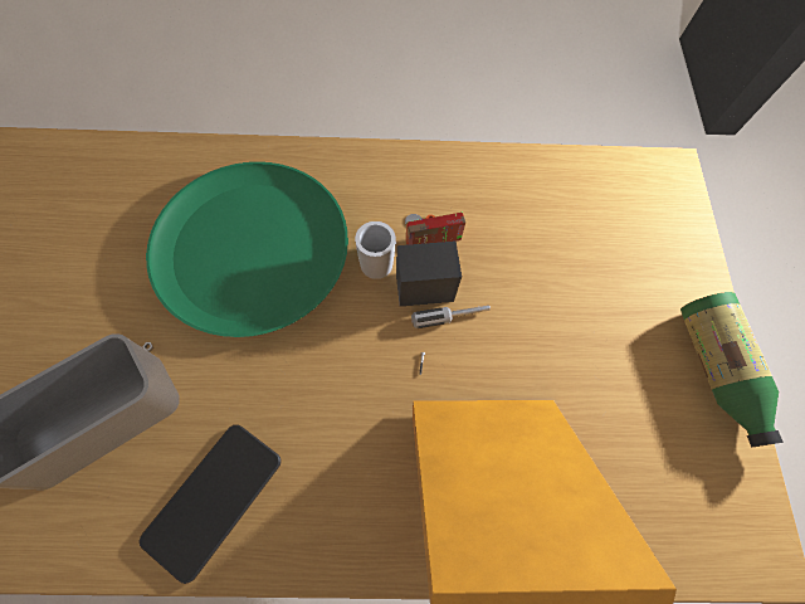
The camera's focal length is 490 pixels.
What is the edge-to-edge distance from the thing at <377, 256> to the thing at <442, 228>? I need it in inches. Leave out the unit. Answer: 0.9
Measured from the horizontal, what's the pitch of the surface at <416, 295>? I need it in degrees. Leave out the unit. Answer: 90
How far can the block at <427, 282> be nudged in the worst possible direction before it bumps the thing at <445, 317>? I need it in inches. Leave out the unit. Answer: 0.4
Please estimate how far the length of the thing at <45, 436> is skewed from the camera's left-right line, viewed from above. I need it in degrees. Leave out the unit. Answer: 35
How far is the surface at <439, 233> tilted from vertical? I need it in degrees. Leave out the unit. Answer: 1
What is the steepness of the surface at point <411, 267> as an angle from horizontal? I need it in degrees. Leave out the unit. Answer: 0
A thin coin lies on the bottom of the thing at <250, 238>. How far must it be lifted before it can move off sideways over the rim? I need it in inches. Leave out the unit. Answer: 0.7
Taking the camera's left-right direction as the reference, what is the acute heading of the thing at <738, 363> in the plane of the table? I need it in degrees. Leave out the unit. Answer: 81
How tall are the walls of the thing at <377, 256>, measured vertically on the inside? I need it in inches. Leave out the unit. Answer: 2.5
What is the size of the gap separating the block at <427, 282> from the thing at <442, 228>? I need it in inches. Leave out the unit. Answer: 1.3
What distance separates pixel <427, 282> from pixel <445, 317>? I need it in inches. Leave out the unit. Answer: 2.3
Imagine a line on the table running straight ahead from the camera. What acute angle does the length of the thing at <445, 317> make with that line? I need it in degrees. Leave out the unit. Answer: 75
